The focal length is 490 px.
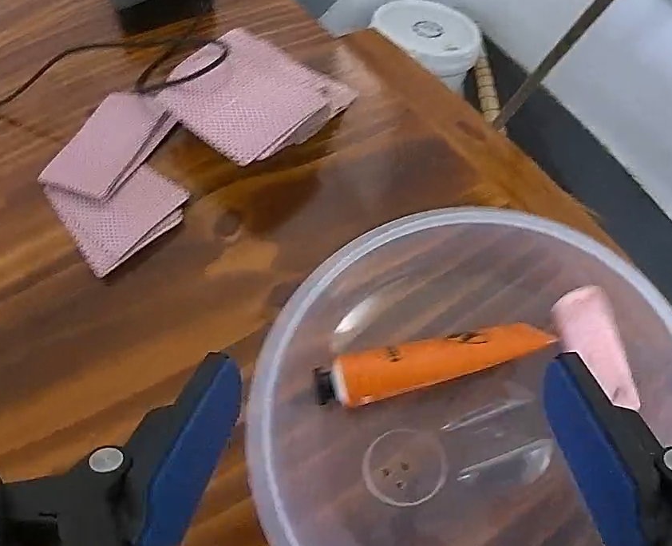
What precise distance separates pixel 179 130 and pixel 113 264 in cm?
11.3

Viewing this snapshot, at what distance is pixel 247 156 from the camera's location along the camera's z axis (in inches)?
10.13

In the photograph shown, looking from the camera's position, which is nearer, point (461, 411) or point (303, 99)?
point (461, 411)

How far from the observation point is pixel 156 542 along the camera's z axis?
0.069 meters

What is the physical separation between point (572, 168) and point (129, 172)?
3.911 ft

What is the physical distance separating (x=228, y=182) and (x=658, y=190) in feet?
3.566

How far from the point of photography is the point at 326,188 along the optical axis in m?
0.293

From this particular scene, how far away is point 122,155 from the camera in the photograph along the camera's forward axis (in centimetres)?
29.4

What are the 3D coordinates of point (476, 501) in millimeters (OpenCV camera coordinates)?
(62, 107, 202)

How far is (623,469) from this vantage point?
6.9 cm

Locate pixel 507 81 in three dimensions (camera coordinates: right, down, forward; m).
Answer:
(0.472, -0.533, 1.231)

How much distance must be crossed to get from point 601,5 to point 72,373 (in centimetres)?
83.8

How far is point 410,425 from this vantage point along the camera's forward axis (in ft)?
0.722

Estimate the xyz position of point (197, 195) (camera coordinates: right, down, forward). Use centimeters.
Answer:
(-8.4, -4.5, 28.6)

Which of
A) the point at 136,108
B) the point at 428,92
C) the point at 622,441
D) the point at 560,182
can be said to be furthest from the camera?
the point at 560,182

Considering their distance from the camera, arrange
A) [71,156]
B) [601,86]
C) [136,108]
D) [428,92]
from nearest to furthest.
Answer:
[71,156] → [136,108] → [428,92] → [601,86]

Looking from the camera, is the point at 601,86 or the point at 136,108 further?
the point at 601,86

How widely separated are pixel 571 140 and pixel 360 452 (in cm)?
119.2

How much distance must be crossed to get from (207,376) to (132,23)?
0.390 meters

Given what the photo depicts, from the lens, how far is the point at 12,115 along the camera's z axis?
321 mm

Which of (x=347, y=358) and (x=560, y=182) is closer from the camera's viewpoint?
(x=347, y=358)

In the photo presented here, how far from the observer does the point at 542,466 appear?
0.688 ft

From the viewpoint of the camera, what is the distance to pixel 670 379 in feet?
0.689
